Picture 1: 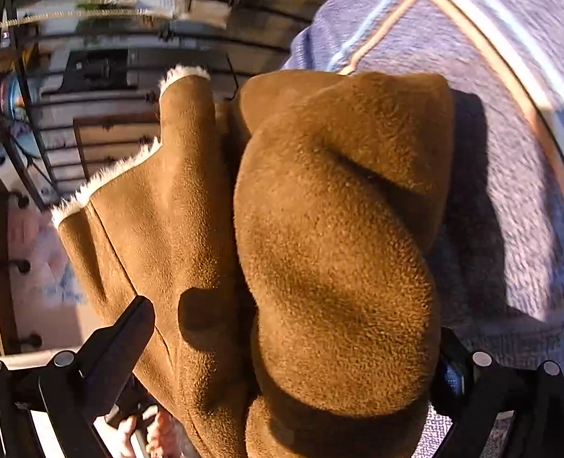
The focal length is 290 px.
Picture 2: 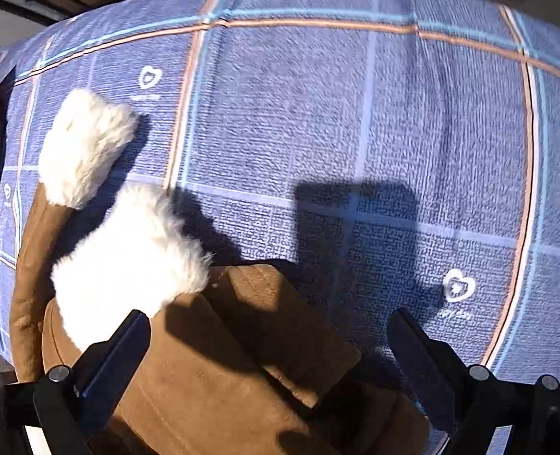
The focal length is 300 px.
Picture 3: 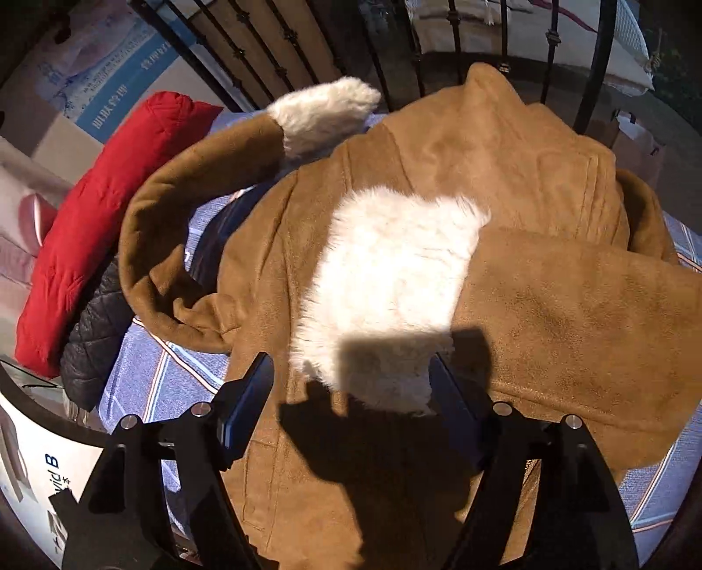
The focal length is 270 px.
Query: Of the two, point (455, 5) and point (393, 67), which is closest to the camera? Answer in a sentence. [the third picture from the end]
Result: Looking at point (455, 5) and point (393, 67), what sits nearer the lens is point (455, 5).
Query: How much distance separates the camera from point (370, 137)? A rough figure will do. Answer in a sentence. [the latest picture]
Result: The camera is separated from point (370, 137) by 22 centimetres.
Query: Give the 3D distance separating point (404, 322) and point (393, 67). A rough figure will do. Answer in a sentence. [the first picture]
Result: distance from point (404, 322) to point (393, 67) is roughly 11 centimetres
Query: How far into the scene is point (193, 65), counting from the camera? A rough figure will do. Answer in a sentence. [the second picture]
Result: The depth at point (193, 65) is 24 centimetres.
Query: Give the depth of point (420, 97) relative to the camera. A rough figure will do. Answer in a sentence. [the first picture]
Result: From where the picture was taken, point (420, 97) is about 8 centimetres away.
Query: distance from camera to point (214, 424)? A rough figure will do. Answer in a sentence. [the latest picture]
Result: The range from the camera to point (214, 424) is 6 centimetres.
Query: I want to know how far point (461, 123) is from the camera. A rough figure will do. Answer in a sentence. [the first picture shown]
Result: The image puts point (461, 123) at a depth of 10 centimetres.
